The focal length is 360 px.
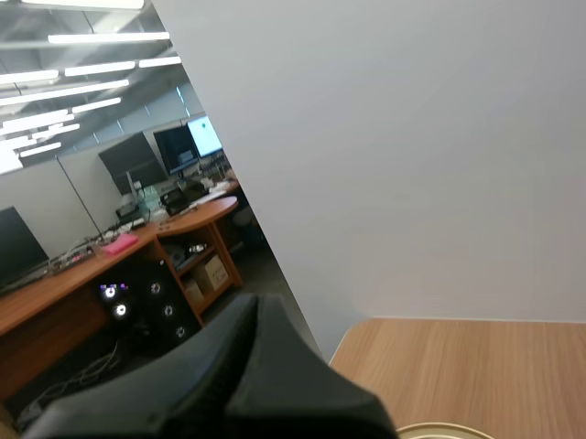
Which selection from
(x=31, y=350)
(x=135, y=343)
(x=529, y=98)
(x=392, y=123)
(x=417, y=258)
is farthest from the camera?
(x=135, y=343)

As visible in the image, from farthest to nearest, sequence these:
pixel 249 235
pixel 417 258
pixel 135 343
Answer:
pixel 249 235 → pixel 135 343 → pixel 417 258

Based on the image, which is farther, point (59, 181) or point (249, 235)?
point (249, 235)

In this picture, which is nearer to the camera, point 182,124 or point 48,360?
point 48,360

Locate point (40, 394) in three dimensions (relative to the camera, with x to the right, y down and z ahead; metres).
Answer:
(-1.479, 1.008, 2.017)

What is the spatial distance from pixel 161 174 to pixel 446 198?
2700 mm

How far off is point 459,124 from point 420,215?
0.134 m

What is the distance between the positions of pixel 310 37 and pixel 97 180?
2.744 metres

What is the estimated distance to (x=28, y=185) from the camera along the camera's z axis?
2.329 meters

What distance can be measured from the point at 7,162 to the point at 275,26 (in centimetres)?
458.2

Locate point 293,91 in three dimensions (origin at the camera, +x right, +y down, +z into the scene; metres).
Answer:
(-0.008, -0.175, 0.486)

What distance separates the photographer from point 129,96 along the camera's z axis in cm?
456.8

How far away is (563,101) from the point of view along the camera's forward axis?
1.179 feet

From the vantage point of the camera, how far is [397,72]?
1.365 ft

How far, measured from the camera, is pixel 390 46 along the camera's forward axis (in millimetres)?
406

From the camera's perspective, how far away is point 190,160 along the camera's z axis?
3.134 meters

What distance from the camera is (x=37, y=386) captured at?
6.605 feet

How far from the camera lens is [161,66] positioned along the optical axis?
4.564 meters

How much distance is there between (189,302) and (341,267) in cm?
189.8

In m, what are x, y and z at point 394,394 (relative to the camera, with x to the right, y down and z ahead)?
(0.125, 0.232, 0.465)

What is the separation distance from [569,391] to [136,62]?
5486 mm

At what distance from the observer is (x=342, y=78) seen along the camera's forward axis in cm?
44.8

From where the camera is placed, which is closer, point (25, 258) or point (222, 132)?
point (222, 132)
